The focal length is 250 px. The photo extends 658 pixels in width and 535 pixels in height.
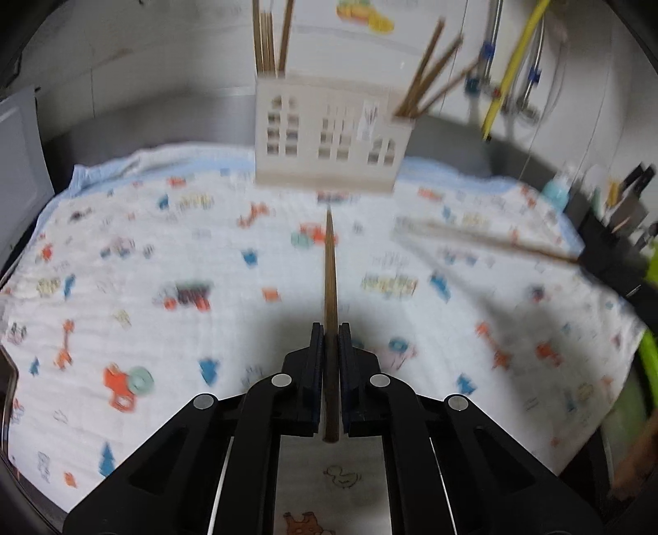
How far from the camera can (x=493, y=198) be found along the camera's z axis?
424mm

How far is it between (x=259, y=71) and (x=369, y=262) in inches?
9.39

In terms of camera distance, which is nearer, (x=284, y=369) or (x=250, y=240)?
(x=284, y=369)

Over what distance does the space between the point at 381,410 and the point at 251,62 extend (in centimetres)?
44.2

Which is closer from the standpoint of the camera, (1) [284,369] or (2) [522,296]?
(1) [284,369]

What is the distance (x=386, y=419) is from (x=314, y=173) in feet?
0.94

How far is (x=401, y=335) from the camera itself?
183mm

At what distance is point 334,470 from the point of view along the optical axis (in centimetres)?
11.1

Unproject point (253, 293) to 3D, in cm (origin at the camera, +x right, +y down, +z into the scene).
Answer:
(-6.1, 2.1, 19.1)

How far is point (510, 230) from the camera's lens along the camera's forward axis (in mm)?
341

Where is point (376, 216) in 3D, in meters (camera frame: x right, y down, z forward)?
(0.052, -0.059, 0.293)

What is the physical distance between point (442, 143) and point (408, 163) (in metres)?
0.09

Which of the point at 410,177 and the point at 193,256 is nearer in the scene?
the point at 193,256

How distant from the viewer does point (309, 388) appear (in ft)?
0.26

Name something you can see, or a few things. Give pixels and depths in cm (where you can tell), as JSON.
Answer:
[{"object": "brown wooden chopstick", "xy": [330, 280], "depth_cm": 20.0}, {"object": "cream utensil holder", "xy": [329, 136], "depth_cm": 26.5}, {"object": "dark knife block", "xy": [625, 206]}]

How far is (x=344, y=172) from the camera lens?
11.91 inches

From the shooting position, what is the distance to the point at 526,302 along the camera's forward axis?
22.9 cm

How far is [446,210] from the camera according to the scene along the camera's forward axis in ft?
1.10
